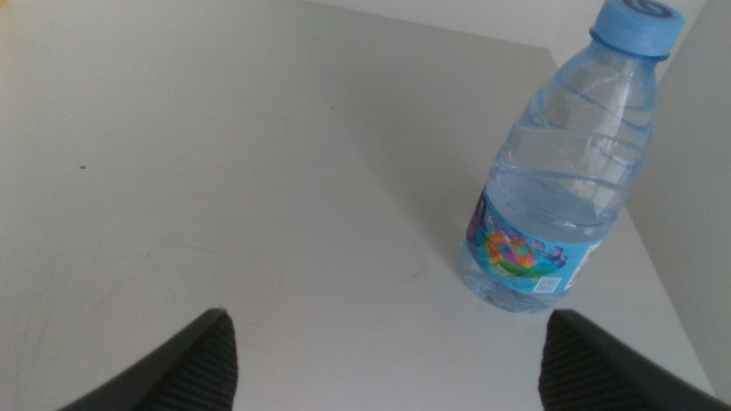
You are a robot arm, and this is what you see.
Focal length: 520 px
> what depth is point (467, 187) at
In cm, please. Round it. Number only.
37
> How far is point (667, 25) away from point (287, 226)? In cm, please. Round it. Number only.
21
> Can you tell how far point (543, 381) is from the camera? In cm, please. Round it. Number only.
12
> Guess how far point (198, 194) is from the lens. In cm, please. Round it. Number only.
32
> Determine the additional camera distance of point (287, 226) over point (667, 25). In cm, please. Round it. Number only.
11
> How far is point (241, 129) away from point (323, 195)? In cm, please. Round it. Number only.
9
